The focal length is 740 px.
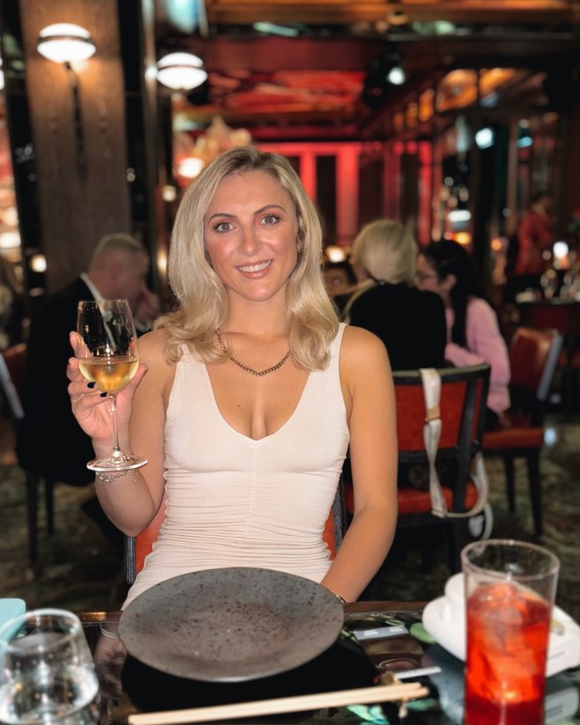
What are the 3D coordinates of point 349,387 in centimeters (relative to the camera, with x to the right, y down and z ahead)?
(14, 6, 171)

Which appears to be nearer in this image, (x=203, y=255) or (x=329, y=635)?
(x=329, y=635)

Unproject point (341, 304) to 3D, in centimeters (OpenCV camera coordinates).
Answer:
(24, -27, 349)

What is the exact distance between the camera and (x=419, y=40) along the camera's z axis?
870 cm

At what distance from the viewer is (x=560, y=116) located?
1053 cm

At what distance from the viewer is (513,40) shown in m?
8.84

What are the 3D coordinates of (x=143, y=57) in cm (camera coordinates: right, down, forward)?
(-93, -195, 474)

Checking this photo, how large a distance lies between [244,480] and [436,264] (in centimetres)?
241

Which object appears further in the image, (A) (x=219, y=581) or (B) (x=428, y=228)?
(B) (x=428, y=228)

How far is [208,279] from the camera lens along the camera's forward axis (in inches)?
72.4

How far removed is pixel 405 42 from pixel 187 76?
10.4 ft

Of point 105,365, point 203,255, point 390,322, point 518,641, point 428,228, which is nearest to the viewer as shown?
point 518,641

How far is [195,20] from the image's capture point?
8.11 metres

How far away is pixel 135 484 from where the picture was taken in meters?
1.58

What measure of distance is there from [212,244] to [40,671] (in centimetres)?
114

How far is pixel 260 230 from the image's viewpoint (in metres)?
1.69

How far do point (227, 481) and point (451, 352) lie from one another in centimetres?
220

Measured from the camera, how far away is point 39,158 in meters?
4.76

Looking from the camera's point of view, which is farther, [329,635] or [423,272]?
[423,272]

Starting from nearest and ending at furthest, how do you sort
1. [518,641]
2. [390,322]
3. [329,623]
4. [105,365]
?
[518,641] → [329,623] → [105,365] → [390,322]

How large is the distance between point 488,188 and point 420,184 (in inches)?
78.7

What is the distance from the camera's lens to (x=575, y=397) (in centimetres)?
664

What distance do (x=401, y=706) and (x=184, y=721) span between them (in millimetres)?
253
